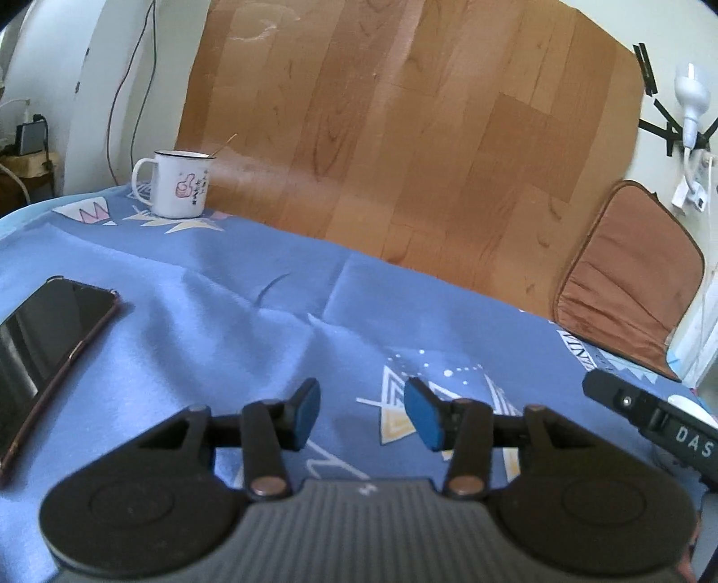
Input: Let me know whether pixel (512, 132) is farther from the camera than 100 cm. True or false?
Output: false
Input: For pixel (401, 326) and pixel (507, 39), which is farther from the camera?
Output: pixel (507, 39)
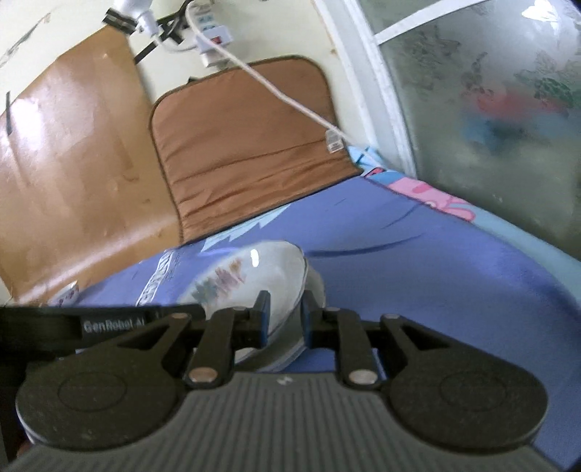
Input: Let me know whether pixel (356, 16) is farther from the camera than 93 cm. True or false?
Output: false
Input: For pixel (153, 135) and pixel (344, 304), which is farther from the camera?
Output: pixel (153, 135)
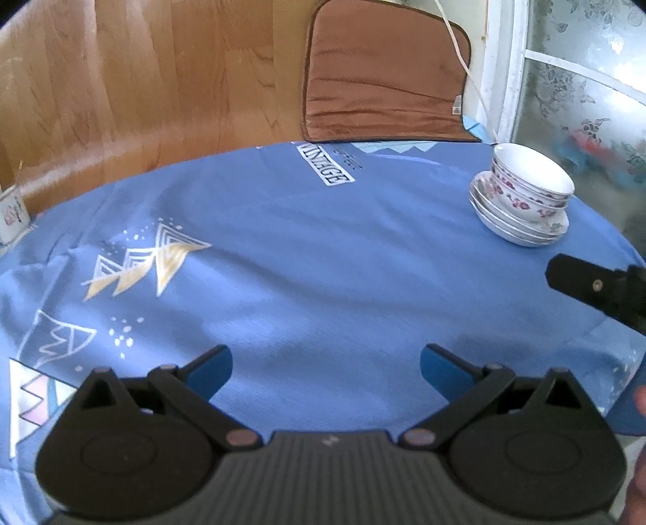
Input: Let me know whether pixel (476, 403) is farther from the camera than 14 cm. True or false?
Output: false
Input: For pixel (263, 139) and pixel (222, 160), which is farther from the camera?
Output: pixel (263, 139)
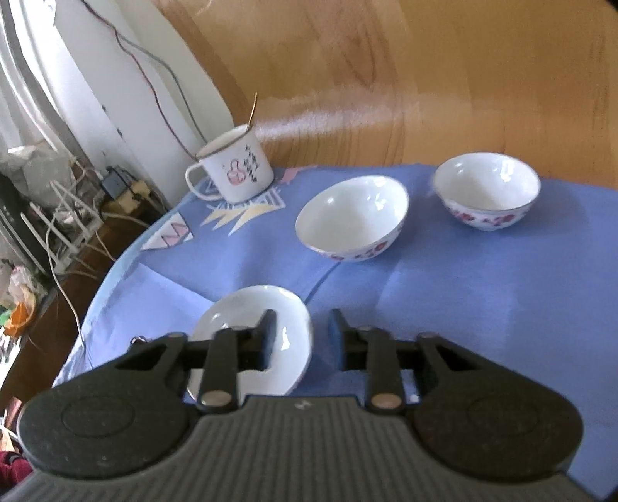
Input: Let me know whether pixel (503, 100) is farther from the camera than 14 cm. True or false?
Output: true
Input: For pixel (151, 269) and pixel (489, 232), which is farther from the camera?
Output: pixel (151, 269)
